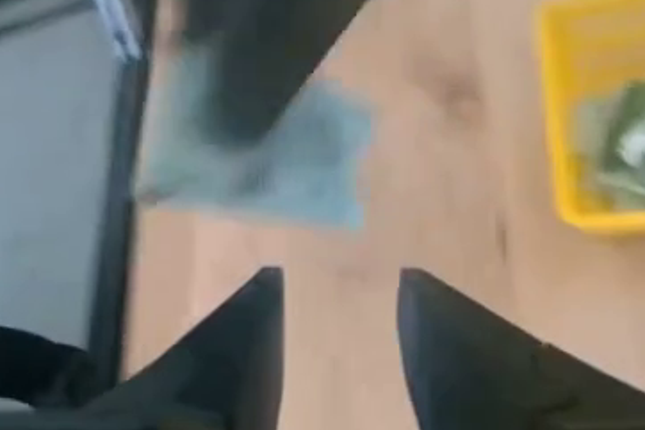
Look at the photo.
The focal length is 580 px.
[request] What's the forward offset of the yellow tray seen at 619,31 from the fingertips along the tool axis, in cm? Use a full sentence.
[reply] The forward offset of the yellow tray seen at 619,31 from the gripper's fingertips along the approach axis is 19.1cm.
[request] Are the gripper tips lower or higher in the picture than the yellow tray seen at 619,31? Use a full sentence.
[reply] In the picture, the gripper tips appear lower than the yellow tray seen at 619,31.
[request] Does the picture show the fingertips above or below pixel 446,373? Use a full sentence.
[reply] The fingertips appear above pixel 446,373 in the picture.
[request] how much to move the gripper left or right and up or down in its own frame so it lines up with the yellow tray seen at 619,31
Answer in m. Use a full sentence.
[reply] In the end effector's frame, pointing the fingers straight at the yellow tray seen at 619,31 calls for a shift of 0.150m to the right and 0.038m up.
